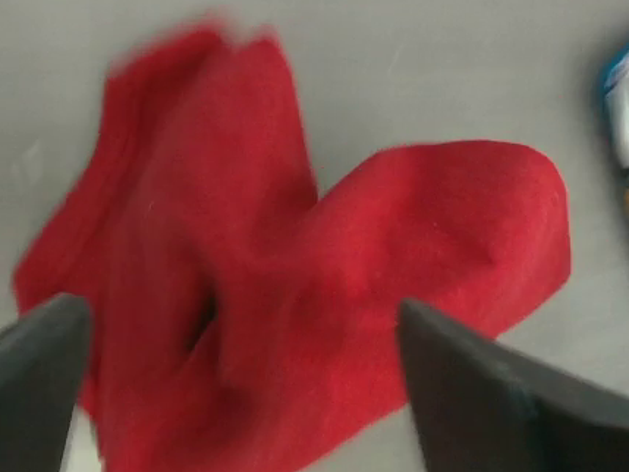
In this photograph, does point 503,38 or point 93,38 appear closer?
point 93,38

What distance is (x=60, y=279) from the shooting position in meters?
0.307

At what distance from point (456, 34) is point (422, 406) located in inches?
14.87

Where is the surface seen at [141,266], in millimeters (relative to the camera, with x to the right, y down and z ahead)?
(-91, 16, 296)

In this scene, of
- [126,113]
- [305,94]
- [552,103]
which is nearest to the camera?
[126,113]

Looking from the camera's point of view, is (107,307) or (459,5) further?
(459,5)

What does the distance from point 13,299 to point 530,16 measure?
0.437 metres

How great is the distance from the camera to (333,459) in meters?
0.388

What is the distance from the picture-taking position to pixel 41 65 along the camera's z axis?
31.4cm

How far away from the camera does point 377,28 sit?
0.416 metres

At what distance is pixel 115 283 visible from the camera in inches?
11.85

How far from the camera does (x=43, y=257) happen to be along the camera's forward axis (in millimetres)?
306

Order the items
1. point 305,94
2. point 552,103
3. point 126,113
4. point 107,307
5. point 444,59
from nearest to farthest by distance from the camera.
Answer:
point 107,307 → point 126,113 → point 305,94 → point 444,59 → point 552,103

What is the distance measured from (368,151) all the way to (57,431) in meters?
0.320

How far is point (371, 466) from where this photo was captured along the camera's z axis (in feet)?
1.317

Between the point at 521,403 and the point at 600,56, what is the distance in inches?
20.08

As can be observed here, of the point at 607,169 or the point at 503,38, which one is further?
the point at 607,169

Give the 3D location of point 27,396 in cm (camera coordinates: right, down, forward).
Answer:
(-5.4, 3.0, 10.3)

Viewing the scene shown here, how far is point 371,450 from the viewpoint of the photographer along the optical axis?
1.318ft

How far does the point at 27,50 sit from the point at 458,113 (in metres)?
0.301

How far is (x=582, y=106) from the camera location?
504 mm

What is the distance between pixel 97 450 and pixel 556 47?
0.460 m

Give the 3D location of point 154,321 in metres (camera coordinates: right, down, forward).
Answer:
(-0.082, 0.044, 0.290)
